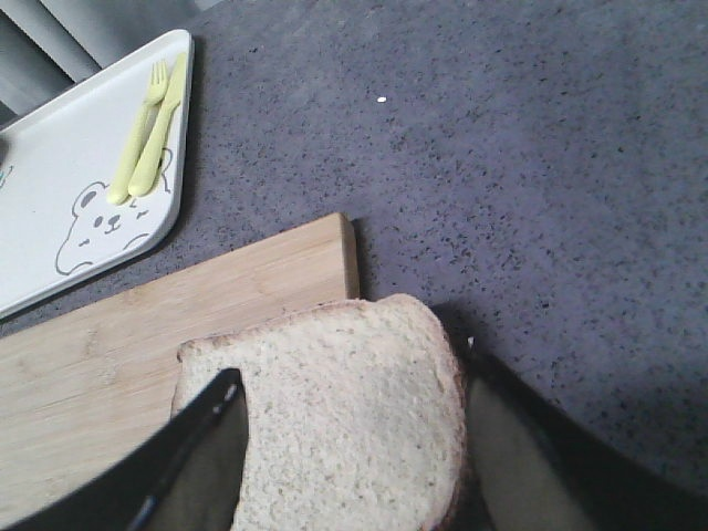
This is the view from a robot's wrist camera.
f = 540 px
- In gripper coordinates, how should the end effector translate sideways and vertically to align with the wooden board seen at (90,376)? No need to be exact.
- left by 15 cm, then down by 11 cm
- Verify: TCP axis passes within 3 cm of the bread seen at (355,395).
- no
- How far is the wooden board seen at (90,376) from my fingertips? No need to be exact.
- roughly 26 cm
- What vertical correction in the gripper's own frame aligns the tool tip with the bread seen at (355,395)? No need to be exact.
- down by 6 cm
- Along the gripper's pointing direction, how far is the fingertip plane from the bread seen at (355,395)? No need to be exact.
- roughly 8 cm
